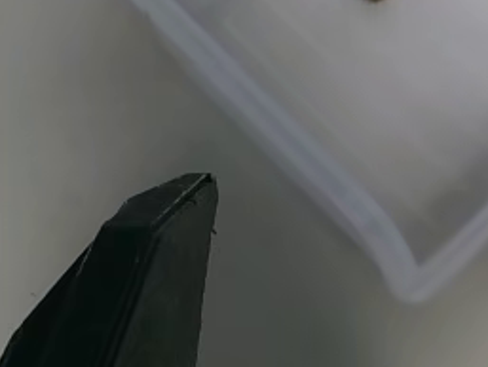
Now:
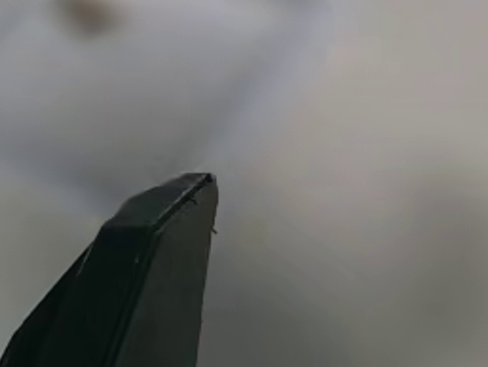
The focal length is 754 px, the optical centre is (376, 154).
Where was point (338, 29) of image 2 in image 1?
out of view
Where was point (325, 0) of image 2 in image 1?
out of view
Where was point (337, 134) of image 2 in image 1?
out of view
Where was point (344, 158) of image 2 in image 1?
out of view
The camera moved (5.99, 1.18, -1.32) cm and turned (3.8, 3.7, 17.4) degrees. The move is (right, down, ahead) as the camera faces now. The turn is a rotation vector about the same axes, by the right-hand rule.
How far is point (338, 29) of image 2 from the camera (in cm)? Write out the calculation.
Match in image 1: out of view, so can't triangulate
Estimated depth: about 22.7 cm
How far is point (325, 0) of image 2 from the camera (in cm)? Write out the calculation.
Match in image 1: out of view, so can't triangulate
Estimated depth: about 23.2 cm
